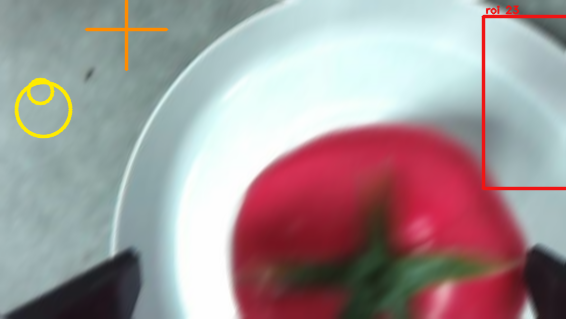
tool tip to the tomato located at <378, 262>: 0.010 m
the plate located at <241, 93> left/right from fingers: left: 0.035 m
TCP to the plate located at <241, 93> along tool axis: 0.089 m
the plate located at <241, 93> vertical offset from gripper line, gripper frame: up: 0.016 m
